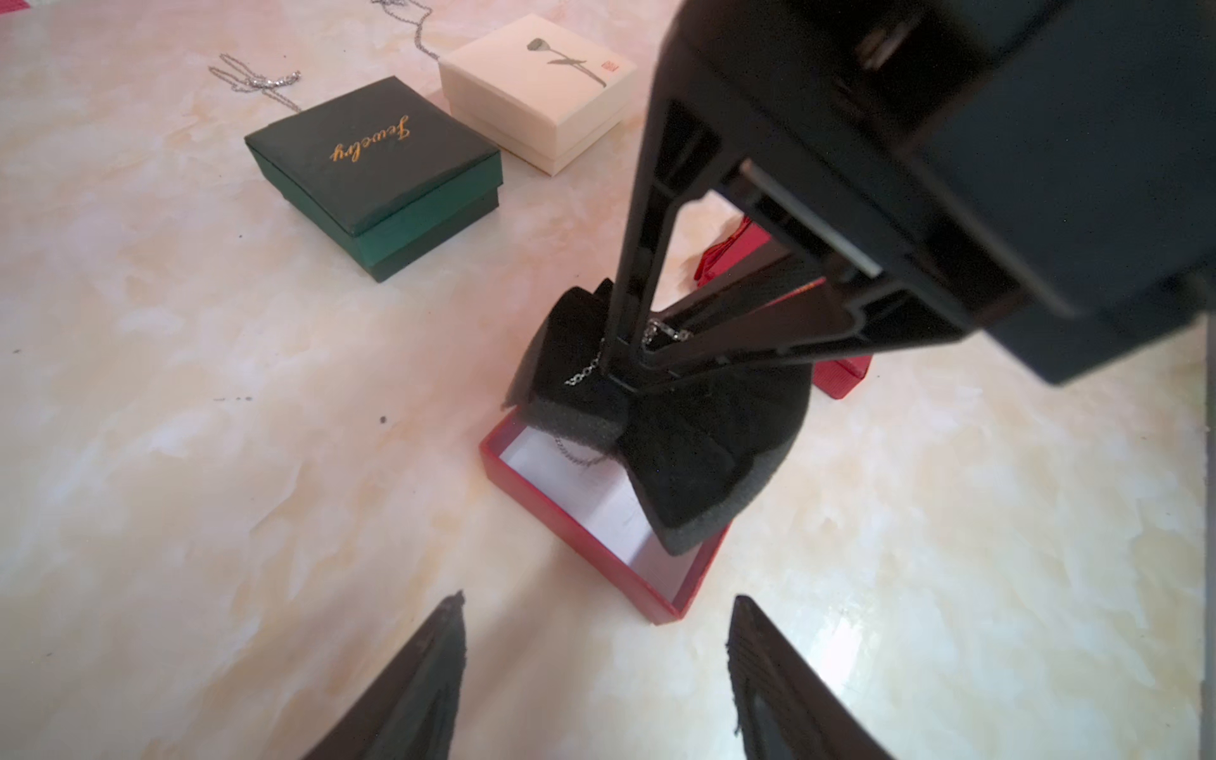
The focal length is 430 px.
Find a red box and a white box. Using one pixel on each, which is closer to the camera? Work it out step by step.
Red box: at (665, 571), depth ≈ 15.6 cm
White box: at (538, 88), depth ≈ 24.6 cm
Depths: 15.6 < 24.6
Closer: red box
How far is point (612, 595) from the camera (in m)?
0.153
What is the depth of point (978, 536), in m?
0.180
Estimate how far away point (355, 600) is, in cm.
14.4
